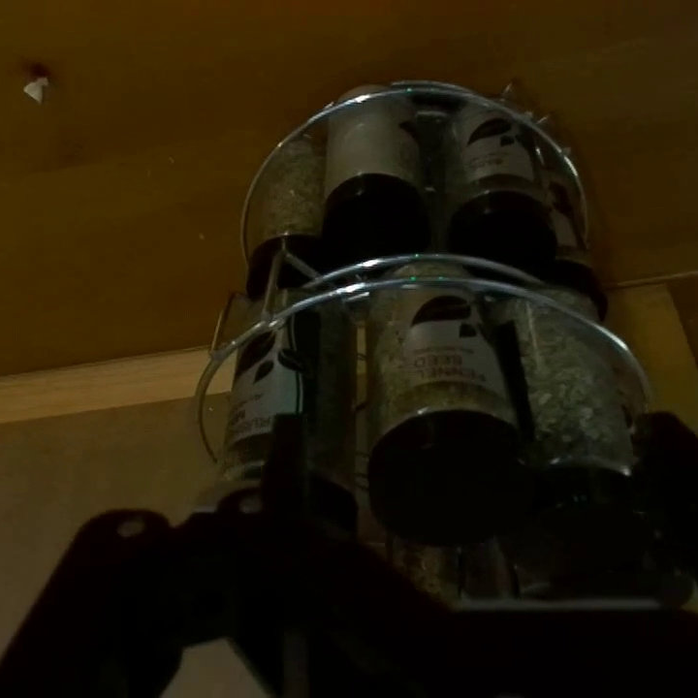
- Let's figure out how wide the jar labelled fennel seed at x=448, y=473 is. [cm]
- 3.8 centimetres
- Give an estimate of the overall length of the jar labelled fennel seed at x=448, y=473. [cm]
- 7.5 centimetres
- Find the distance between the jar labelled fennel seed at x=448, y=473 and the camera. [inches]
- 7.1 inches
